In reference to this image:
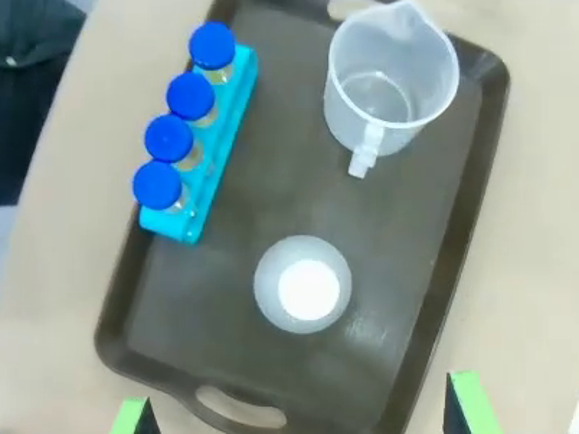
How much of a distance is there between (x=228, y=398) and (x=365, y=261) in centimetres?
17.5

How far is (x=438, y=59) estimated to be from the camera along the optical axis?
38.7 cm

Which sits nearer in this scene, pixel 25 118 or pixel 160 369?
pixel 160 369

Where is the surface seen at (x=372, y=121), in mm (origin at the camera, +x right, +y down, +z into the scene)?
(58, -66, 358)

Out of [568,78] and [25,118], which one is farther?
[25,118]

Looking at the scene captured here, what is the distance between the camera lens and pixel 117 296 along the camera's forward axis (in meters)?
0.44

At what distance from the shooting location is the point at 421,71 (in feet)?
1.40

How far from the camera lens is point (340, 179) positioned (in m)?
0.47

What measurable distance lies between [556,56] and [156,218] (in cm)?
43.6

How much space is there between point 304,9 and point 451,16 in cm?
15.1

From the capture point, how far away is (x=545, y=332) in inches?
18.26

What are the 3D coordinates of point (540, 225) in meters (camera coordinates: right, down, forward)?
(0.247, 0.005, 0.475)

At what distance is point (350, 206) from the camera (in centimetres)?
46.9

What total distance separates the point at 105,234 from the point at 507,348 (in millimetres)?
398

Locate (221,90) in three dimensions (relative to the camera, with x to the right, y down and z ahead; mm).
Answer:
(-55, -104, 418)

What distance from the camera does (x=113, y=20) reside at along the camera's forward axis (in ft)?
1.61

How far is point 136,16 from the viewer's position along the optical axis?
490 millimetres

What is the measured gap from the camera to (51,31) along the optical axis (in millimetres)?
611

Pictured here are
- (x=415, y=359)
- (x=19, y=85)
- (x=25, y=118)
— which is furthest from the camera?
(x=25, y=118)

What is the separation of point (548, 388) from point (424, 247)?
19.5 cm

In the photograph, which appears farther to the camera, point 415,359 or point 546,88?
point 546,88

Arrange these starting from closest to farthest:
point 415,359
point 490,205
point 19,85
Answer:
point 415,359
point 490,205
point 19,85

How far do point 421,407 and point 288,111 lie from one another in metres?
0.30
